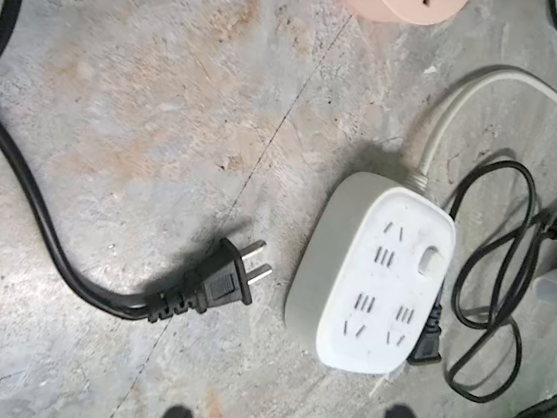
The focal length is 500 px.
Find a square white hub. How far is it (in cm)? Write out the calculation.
Position in the image: (372, 279)
Edge pixels: (330, 367), (408, 188)
Size in pixels = sqrt((408 - 330)**2 + (367 - 188)**2) = 195 px
Physical size ~ 9.6 cm
Distance from the camera = focal length * physical size / size in pixels = 500 * 9.6 / 195 = 24.6 cm
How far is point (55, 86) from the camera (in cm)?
17.6
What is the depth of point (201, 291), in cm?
21.7
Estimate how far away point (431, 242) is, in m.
0.29
